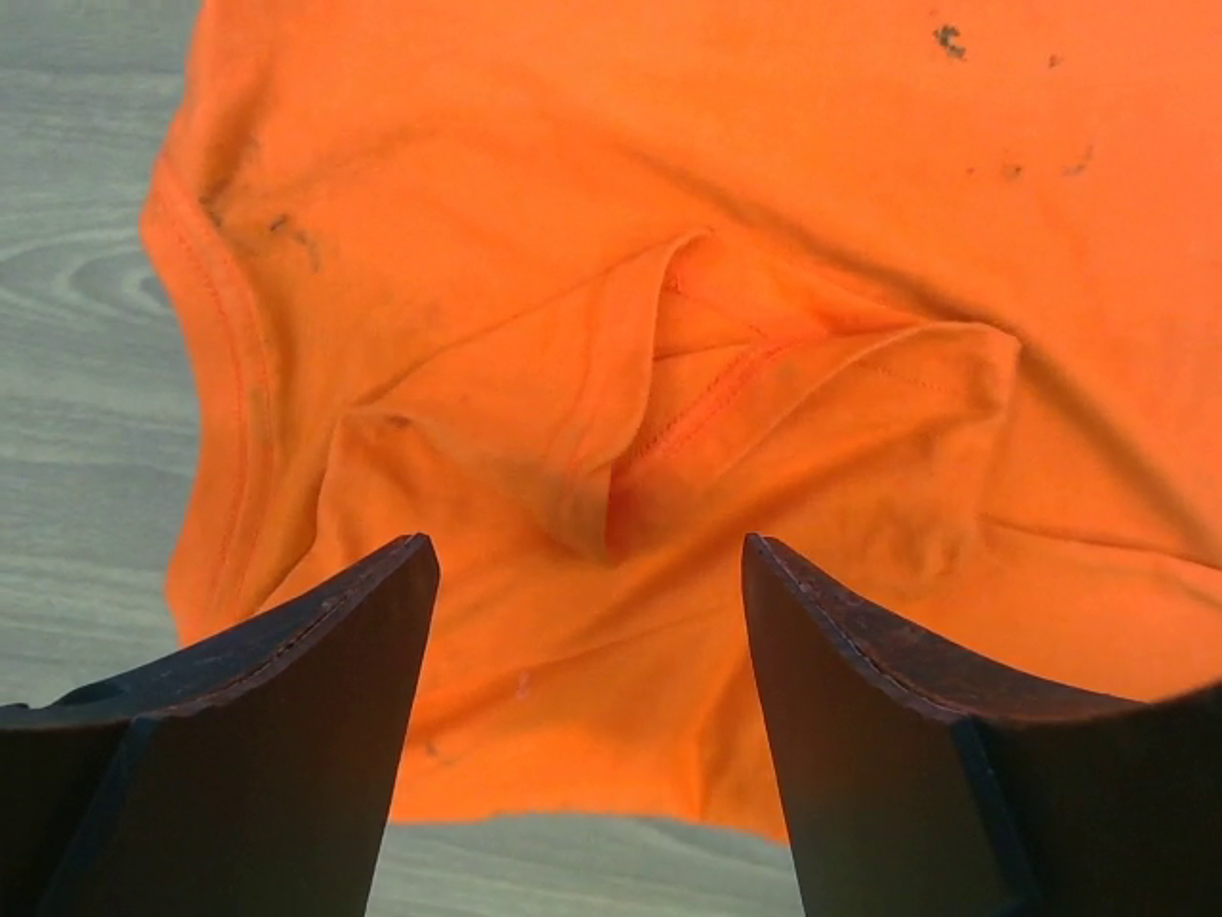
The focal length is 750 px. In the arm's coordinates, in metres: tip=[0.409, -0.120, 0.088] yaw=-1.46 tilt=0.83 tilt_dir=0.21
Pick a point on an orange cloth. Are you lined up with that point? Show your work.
Orange cloth: at (583, 295)
Going straight down, the gripper lands at: (615, 515)
Error right in the image: about -0.009 m
Error up in the image: about 0.060 m
Image right, in the arm's axes = (cos(yaw), sin(yaw)) = (cos(-1.46), sin(-1.46)) = (0.111, -0.994)
Image up, in the arm's axes = (-sin(yaw), cos(yaw)) = (0.994, 0.111)
Move = error right * image right + error up * image up = -0.009 * (0.111, -0.994) + 0.060 * (0.994, 0.111) = (0.059, 0.016) m
Target = tip + move = (0.409, -0.120) + (0.059, 0.016) = (0.468, -0.104) m
Distance to move = sqrt(0.059^2 + 0.016^2) = 0.061 m
Lined up (within 0.02 m)? 0.061 >= 0.02, so no
